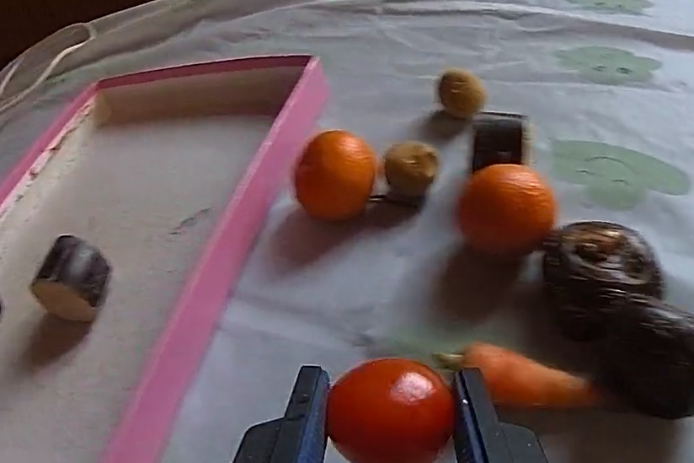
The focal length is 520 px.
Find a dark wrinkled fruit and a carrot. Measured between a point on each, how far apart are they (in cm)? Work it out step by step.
Dark wrinkled fruit: at (595, 263), depth ~ 16.8 cm
Carrot: at (520, 381), depth ~ 15.3 cm
Gap in the image plane ~ 4.7 cm
Depth gap = 16.8 - 15.3 = 1.5 cm
Straight-line distance = sqrt(gap in the image plane**2 + depth gap**2) = sqrt(4.7**2 + 1.5**2) = 4.9 cm
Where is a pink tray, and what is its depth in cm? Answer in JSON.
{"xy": [164, 164], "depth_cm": 28.9}
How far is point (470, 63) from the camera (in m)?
0.30
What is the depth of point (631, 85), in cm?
26.6
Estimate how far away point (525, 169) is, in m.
0.19
